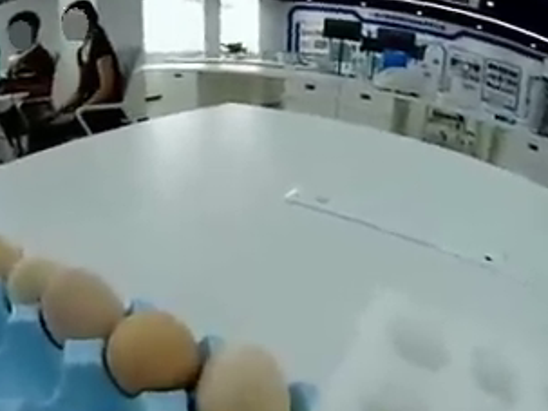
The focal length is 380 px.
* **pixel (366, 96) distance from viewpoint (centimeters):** 255
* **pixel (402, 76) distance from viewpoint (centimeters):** 271
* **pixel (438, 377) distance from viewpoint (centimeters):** 17
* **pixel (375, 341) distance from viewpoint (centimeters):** 19
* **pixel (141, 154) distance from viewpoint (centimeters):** 58
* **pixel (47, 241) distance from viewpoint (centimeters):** 31
